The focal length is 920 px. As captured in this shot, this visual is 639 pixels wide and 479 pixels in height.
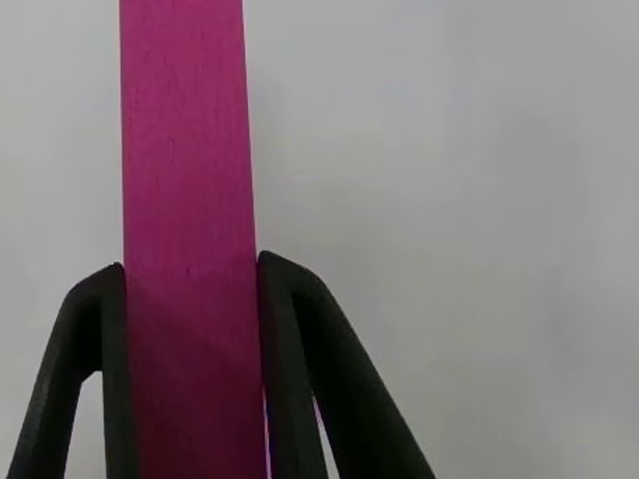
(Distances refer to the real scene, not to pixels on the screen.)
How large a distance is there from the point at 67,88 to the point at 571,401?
14.6cm

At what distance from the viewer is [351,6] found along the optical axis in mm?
258

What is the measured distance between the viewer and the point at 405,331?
0.23m

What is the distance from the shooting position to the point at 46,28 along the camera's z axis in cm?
24.4

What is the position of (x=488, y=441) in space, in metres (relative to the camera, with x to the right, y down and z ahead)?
(0.037, 0.047, 0.218)

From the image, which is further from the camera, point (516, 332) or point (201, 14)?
point (516, 332)

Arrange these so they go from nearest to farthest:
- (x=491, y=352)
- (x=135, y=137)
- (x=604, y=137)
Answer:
(x=135, y=137)
(x=491, y=352)
(x=604, y=137)

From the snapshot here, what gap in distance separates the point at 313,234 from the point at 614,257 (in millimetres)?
72

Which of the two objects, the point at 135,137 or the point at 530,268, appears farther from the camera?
the point at 530,268

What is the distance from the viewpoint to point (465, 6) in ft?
0.86

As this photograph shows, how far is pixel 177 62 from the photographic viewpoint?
5.30 inches

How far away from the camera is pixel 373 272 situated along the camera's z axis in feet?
0.76

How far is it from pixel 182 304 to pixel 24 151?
0.12m

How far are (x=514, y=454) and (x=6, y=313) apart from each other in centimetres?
12.4

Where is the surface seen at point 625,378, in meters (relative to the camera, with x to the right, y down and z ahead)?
(0.069, 0.033, 0.229)

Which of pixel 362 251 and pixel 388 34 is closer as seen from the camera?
pixel 362 251

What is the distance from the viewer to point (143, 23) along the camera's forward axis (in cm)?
13.5

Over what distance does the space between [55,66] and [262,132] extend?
58mm

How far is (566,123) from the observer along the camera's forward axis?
0.829ft

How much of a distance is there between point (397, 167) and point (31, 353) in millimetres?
103

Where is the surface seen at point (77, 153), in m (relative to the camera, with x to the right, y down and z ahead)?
(-0.062, -0.023, 0.231)

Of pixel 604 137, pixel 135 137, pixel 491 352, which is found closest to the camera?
pixel 135 137

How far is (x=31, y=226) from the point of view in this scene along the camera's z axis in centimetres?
22.2
